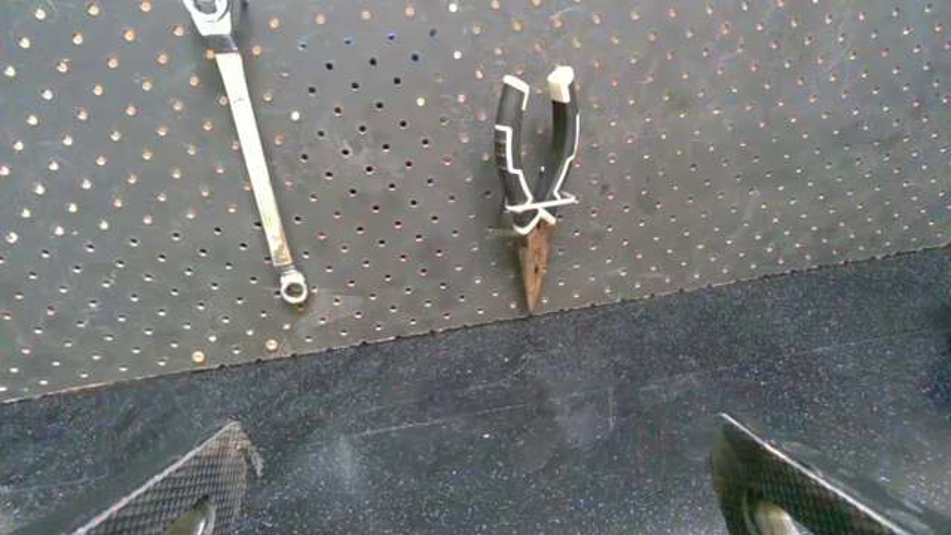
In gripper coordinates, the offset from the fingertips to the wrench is 14.3 centimetres left, 7.8 centimetres up and 20.1 centimetres forward.
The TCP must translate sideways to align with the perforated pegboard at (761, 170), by 20.5 centimetres right.
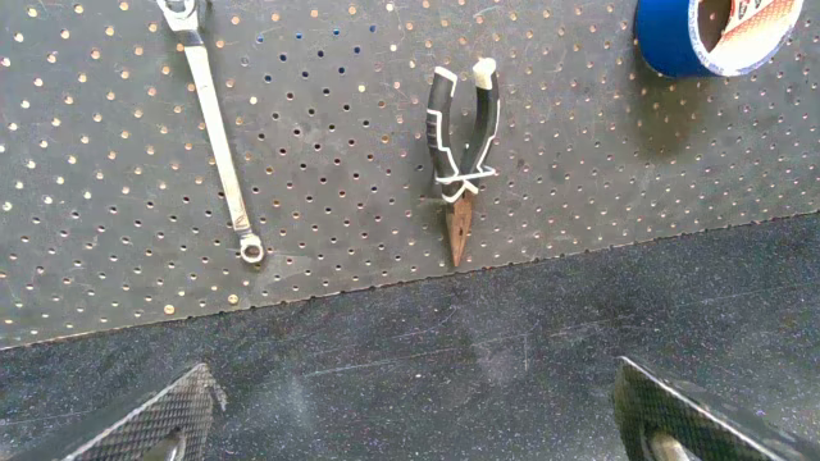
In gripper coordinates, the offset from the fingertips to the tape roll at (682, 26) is 17.4 centimetres right, 7.4 centimetres up and 25.3 centimetres forward.
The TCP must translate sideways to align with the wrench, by 14.5 centimetres left.
